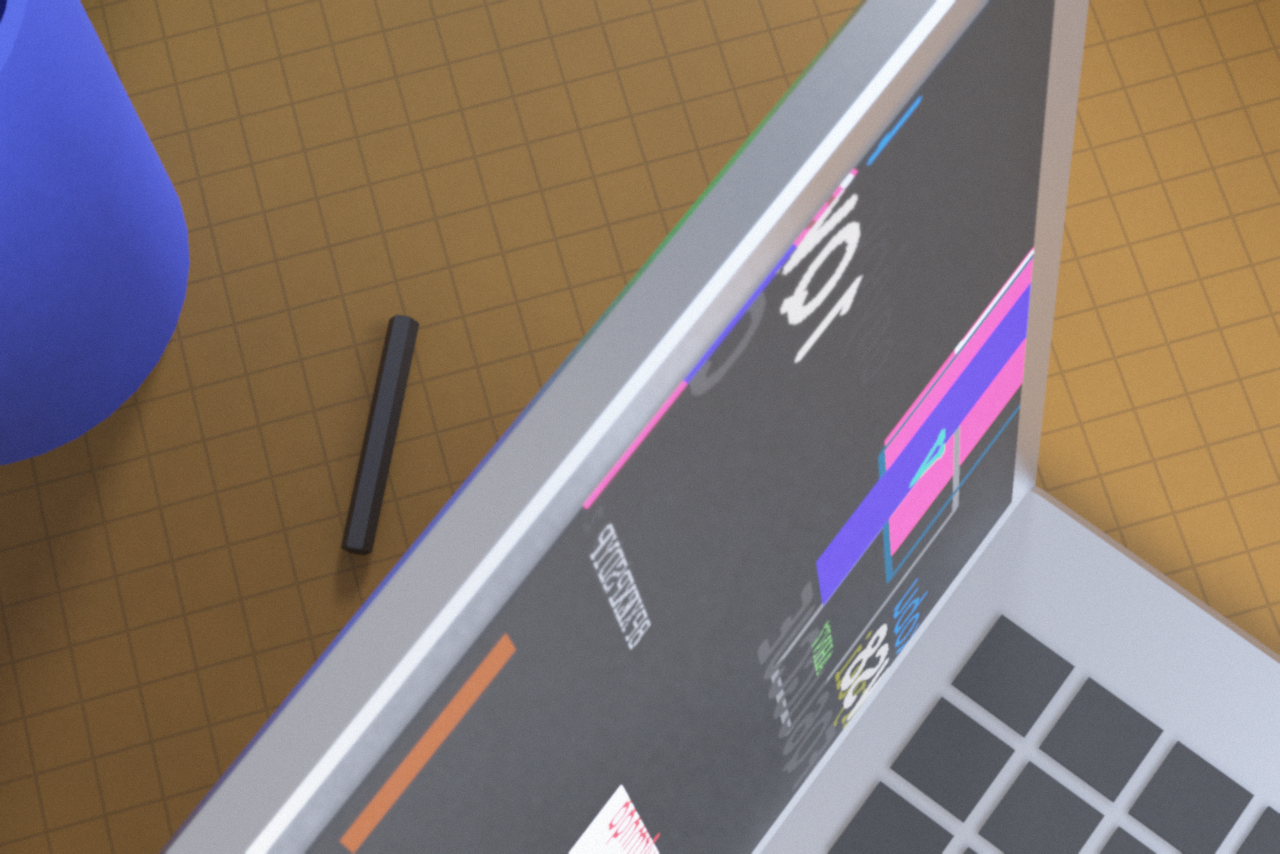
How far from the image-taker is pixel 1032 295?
31.8 cm

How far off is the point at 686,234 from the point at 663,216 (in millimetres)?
219

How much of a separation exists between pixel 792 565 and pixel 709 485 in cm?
5.1

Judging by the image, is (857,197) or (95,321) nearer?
(857,197)

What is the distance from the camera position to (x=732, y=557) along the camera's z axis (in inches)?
10.32

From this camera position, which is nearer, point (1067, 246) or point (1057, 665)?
point (1057, 665)

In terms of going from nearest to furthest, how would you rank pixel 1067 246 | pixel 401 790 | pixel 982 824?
1. pixel 401 790
2. pixel 982 824
3. pixel 1067 246

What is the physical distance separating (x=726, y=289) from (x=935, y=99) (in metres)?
0.037

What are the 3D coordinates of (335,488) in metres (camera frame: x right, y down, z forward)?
(-0.058, 0.012, 0.412)

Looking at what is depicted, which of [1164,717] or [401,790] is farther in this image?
[1164,717]

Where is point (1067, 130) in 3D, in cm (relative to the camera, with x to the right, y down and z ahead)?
(5.6, -3.9, 28.3)

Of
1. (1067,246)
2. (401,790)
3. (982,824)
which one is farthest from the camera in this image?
(1067,246)

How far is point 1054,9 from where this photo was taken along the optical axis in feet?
0.819

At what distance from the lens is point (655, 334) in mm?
208

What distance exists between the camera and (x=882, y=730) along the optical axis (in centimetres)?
38.5

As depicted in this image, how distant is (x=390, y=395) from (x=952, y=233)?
0.173 meters

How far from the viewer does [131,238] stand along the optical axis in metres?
0.385

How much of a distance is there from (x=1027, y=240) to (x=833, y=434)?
47 mm

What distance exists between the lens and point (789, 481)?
26.4cm

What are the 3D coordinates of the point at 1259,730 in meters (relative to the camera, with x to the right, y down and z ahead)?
(0.111, 0.054, 0.385)

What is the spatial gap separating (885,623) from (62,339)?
0.500 ft

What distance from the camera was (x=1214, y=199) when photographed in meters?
0.430

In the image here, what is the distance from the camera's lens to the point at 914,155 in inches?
9.25
